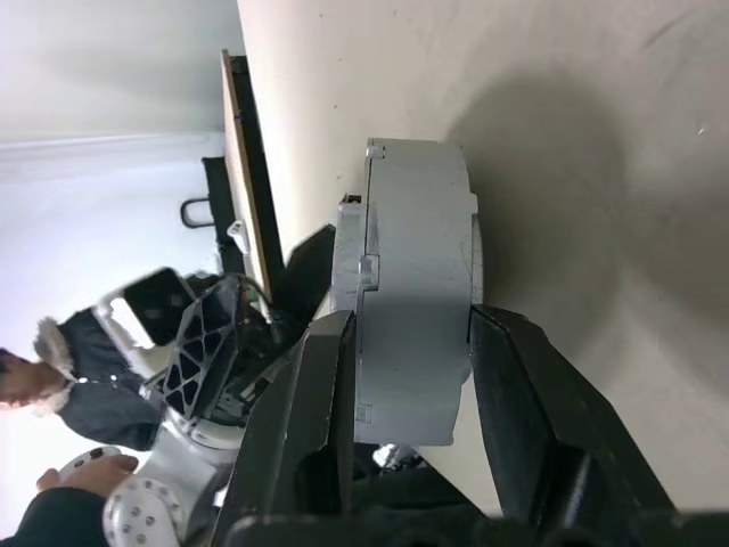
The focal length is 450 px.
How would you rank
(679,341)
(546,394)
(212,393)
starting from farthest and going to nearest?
(212,393) > (679,341) > (546,394)

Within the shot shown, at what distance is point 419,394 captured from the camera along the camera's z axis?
0.107 meters

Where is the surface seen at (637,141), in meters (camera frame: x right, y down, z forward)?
(0.057, -0.027, 0.090)

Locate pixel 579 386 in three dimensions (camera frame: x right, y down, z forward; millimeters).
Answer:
(34, 17, 68)

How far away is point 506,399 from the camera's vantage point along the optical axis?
76 mm

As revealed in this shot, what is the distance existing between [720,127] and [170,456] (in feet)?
0.970

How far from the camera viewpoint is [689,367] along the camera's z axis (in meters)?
0.090

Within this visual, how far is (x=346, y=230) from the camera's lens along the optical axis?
0.357 feet

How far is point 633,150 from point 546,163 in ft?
0.086

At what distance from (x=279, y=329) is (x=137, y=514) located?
15.3cm

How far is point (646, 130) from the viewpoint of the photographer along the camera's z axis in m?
0.088

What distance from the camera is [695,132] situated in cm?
8.0

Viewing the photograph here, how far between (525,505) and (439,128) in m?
0.131

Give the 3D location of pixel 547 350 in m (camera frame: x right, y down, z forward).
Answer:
(0.032, 0.013, 0.075)

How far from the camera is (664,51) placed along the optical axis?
0.082 meters

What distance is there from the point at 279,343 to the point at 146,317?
0.271 feet

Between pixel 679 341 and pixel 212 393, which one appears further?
pixel 212 393

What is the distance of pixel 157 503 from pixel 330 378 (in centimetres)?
24.7

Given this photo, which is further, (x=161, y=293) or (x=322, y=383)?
(x=161, y=293)

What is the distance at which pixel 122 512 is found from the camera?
0.831 ft

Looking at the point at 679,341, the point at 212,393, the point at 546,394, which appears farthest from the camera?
the point at 212,393

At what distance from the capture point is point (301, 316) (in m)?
0.215

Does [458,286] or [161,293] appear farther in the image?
[161,293]
